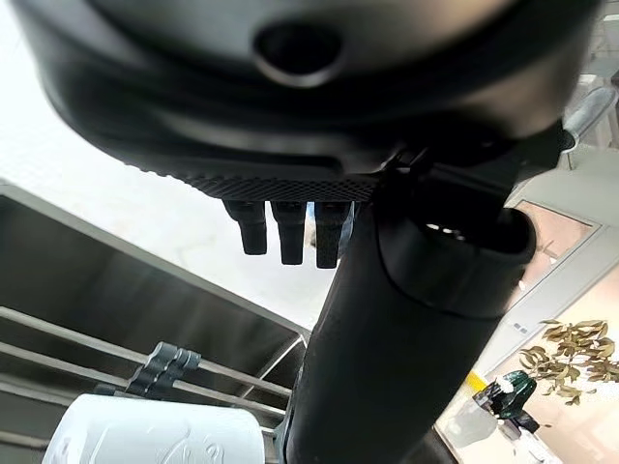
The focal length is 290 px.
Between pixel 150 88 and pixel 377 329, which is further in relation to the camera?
pixel 377 329

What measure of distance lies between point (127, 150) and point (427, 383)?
80mm

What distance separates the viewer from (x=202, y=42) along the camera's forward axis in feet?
0.131

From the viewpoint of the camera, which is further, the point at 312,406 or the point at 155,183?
the point at 155,183

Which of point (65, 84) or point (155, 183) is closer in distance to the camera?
point (65, 84)

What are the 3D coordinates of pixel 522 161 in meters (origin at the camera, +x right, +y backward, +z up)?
(0.039, -0.057, 0.016)

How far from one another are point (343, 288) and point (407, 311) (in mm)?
17

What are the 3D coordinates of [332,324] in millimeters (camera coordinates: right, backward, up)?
(2, -75, -21)

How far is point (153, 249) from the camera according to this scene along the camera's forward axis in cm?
33.9

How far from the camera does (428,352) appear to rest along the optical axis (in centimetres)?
6.5

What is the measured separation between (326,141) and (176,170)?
32 millimetres

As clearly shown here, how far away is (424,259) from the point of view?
0.057 meters

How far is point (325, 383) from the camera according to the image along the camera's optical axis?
79 mm

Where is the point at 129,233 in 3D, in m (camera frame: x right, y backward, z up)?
(-0.218, -0.328, 0.013)

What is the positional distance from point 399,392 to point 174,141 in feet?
0.240

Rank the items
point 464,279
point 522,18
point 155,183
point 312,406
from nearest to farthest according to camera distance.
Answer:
point 522,18
point 464,279
point 312,406
point 155,183

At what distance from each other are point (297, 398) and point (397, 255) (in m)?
0.064

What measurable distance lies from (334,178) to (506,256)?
37 mm

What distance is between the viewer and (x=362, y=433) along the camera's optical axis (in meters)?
0.078

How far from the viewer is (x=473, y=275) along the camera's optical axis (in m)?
0.057

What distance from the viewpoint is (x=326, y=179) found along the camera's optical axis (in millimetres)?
62

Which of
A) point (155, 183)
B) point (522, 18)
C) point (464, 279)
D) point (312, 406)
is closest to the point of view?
point (522, 18)

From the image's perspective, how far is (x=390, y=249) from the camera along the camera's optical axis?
6.1cm
